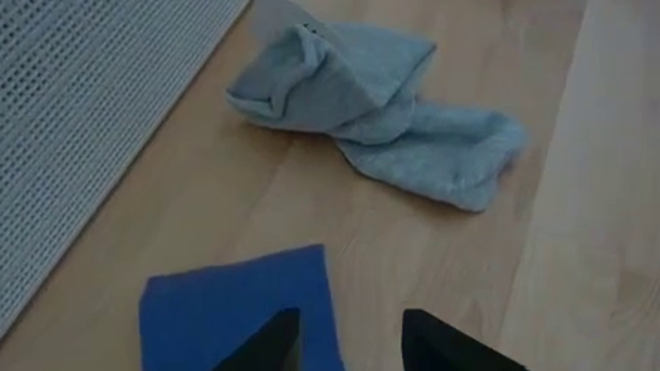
Given the gripper's current pointing direction, how far ahead of the fingertips is the white tag?
(A) 786 mm (B) 1367 mm (C) 259 mm (D) 451 mm
Answer: C
Give the lateral move that would center the gripper on the white tag.
(A) right by 39 mm (B) left by 39 mm
Answer: B
In its own camera frame, must the tool tip rise or drop to point straight at the white tag?
(A) down (B) up
Answer: B
